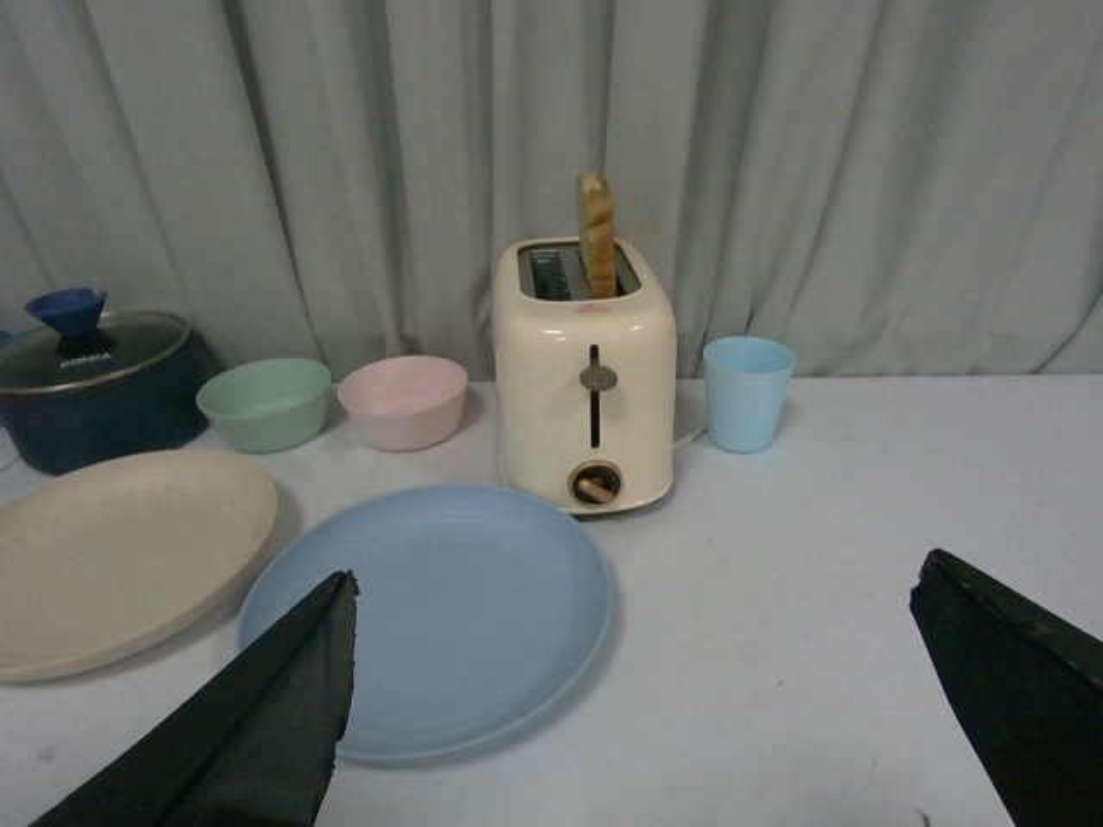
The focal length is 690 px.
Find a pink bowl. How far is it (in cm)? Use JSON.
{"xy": [411, 421], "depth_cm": 59.6}
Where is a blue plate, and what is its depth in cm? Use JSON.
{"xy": [485, 603], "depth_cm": 44.7}
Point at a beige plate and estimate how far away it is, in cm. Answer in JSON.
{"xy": [128, 547], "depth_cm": 50.4}
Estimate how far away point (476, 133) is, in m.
0.566
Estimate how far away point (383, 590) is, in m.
0.458
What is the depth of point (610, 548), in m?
0.498
